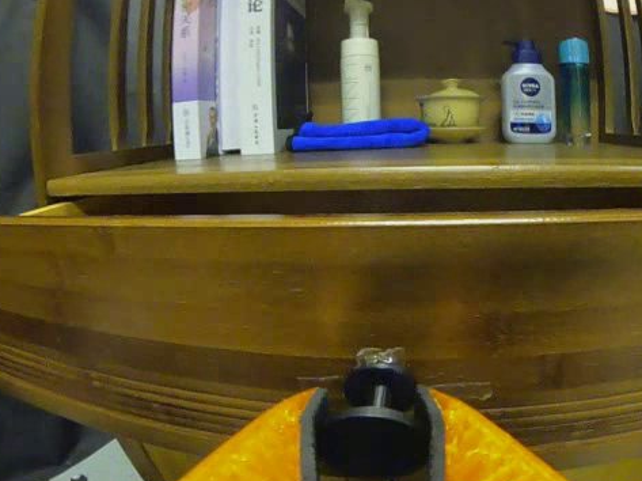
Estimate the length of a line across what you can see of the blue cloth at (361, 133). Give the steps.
Actual size ≈ 13.5 cm
Edges: (292, 137), (427, 131)
Apparent size = sqrt((427 - 292)^2 + (137 - 131)^2) = 135 px
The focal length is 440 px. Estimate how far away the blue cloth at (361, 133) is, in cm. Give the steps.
Distance = focal length * actual size / apparent size = 440 * 13.5 / 135 = 44.0 cm
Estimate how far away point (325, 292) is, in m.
0.144
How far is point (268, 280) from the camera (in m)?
0.145
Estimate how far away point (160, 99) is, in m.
0.430
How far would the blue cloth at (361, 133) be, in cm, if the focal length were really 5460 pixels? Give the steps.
Distance = focal length * actual size / apparent size = 5460 * 13.5 / 135 = 546.0 cm
